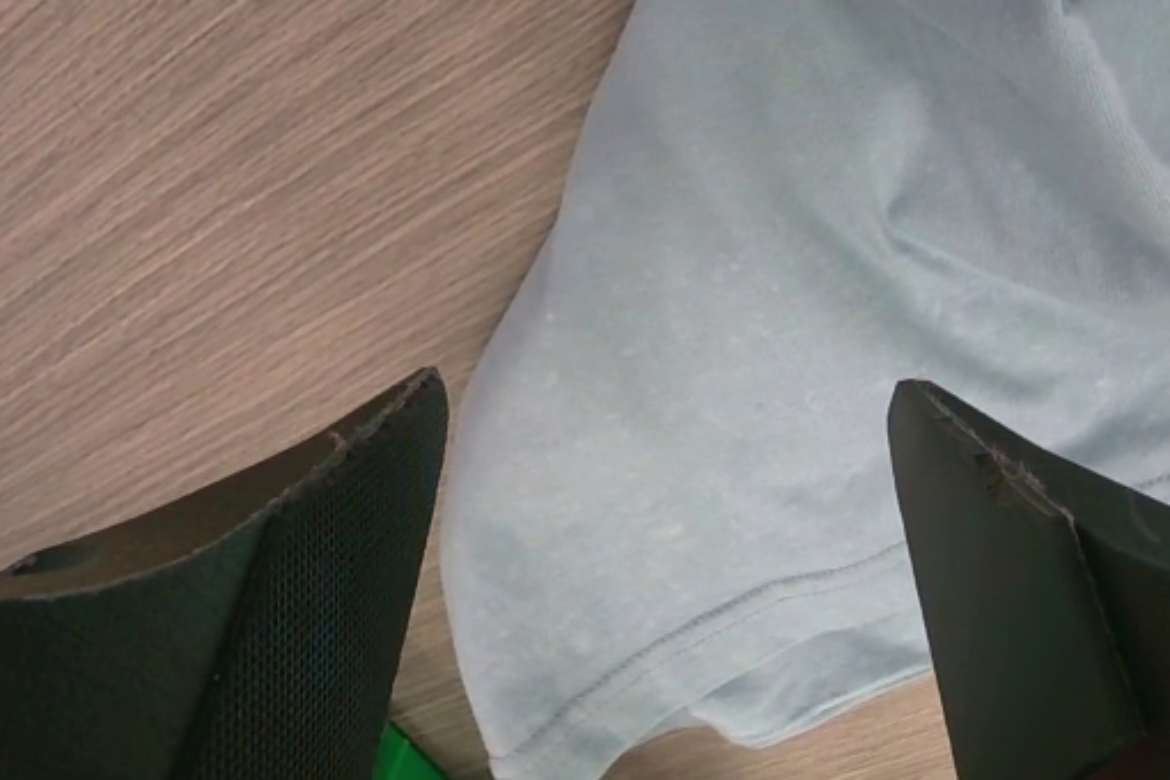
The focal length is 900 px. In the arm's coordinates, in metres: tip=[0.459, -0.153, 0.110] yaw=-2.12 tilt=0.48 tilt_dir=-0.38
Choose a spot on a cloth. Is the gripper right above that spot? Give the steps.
Cloth: at (1139, 212)
Where the gripper would land: (703, 239)
Gap right in the image ≈ 0.088 m
Gap up in the image ≈ 0.020 m
Image right, in the arm's axes = (cos(yaw), sin(yaw)) = (cos(-2.12), sin(-2.12)) = (-0.522, -0.853)
Image up, in the arm's axes = (-sin(yaw), cos(yaw)) = (0.853, -0.522)
Move = gap right * image right + gap up * image up = 0.088 * (-0.522, -0.853) + 0.020 * (0.853, -0.522) = (-0.029, -0.086) m
Target = tip + move = (0.459, -0.153) + (-0.029, -0.086) = (0.430, -0.239) m
Distance to move = sqrt((-0.029)^2 + (-0.086)^2) = 0.091 m
Lined up (within 0.02 m)? 0.091 >= 0.02, so no
